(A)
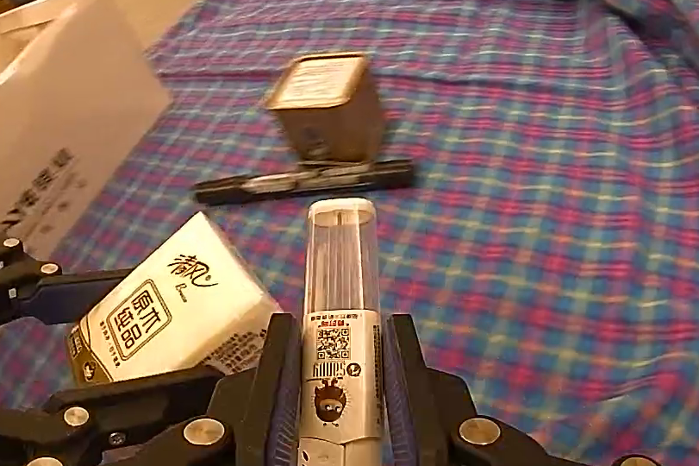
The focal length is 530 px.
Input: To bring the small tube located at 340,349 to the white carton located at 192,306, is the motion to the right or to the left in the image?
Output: left
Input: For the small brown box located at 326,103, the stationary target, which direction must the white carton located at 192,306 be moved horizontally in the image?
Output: right
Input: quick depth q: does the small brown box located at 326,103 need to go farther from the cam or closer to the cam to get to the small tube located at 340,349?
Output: closer
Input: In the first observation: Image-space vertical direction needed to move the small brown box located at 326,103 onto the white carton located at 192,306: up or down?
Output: down
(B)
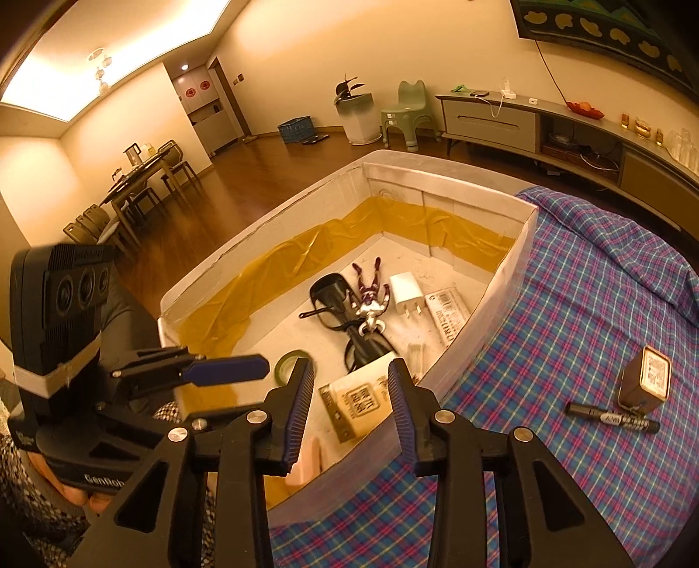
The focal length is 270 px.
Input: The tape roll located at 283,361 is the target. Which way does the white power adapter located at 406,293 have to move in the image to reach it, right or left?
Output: left
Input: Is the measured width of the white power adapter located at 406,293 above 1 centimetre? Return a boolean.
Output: true
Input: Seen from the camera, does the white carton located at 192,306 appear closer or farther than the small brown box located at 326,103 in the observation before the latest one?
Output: closer
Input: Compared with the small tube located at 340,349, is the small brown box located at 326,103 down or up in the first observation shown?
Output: up
